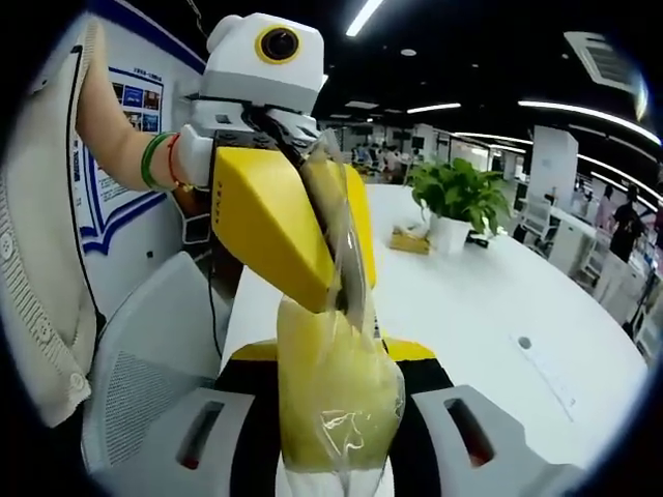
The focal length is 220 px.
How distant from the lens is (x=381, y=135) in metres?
5.099

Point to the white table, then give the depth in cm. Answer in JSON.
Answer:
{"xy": [487, 311], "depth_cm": 41.2}

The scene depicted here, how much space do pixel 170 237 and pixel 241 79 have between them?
2.349 metres

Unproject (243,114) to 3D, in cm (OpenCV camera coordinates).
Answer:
(-5.0, -7.4, 10.0)

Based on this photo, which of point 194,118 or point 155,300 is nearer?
point 194,118

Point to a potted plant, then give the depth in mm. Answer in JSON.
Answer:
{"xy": [456, 197], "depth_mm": 543}

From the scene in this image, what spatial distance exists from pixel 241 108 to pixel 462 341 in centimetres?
47.7

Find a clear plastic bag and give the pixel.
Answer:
[334, 399]

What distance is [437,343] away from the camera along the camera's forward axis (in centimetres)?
35.0

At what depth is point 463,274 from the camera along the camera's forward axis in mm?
557

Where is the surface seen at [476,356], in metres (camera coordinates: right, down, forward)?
(0.267, 0.209, 0.305)

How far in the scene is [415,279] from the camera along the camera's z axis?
0.547m

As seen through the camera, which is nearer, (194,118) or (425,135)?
(194,118)

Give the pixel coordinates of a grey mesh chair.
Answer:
(145,383)

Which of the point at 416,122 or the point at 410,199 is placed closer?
the point at 410,199

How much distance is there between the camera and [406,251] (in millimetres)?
681

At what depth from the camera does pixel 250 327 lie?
1.253ft

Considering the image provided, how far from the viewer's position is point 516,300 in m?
0.431

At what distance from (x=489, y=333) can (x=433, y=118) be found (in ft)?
19.368

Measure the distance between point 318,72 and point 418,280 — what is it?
52.9 centimetres

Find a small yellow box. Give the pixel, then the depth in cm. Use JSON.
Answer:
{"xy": [411, 240], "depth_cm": 66.0}

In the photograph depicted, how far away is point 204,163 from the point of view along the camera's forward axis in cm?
7.0
